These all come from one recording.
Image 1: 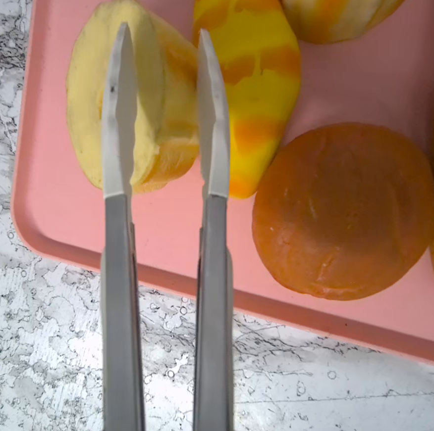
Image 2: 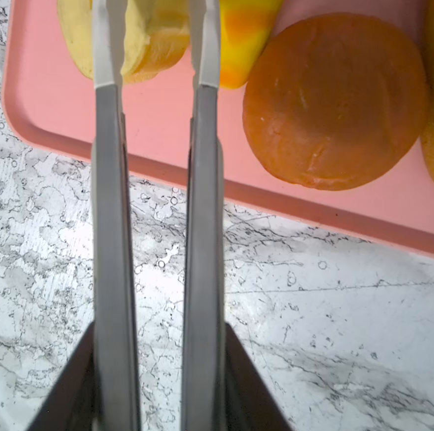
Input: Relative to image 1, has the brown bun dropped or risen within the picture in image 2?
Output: risen
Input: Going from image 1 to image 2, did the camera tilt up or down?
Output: down
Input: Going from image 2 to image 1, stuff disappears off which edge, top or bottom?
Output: bottom
